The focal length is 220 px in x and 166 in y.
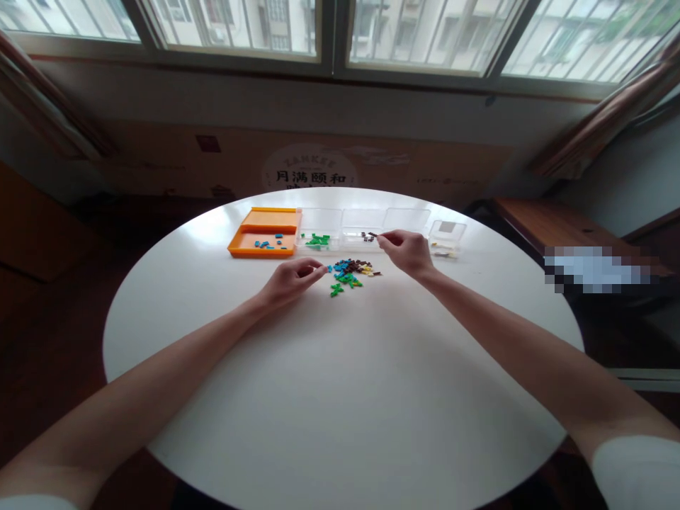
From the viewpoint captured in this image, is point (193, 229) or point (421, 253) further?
point (193, 229)

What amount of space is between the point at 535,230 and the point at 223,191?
1678 millimetres

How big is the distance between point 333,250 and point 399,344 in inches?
10.02

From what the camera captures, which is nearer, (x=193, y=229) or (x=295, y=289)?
(x=295, y=289)

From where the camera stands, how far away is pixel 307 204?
2.015ft

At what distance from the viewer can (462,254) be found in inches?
18.89

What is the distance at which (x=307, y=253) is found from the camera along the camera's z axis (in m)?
0.46

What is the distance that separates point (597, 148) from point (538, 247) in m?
0.70

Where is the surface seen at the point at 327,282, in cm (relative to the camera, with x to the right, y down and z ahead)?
(-2.3, 6.5, 39.9)

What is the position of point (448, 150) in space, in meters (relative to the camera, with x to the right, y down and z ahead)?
(0.549, -0.706, 1.144)

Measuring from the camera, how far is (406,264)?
33.5 cm

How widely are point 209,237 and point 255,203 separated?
0.19m

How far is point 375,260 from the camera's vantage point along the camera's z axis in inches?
17.58

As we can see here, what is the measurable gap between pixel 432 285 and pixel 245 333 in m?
0.27

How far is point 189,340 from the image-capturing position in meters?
0.26

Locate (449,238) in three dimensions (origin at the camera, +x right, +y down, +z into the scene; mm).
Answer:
(243, -49, 498)

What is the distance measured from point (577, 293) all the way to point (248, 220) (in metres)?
1.22

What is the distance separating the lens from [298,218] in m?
0.55

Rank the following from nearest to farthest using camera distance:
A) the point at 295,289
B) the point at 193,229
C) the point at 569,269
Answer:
the point at 295,289 < the point at 193,229 < the point at 569,269

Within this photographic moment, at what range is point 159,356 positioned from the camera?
245 mm

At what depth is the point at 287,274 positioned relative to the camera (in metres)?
0.34

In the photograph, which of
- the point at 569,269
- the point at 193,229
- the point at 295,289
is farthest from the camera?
the point at 569,269
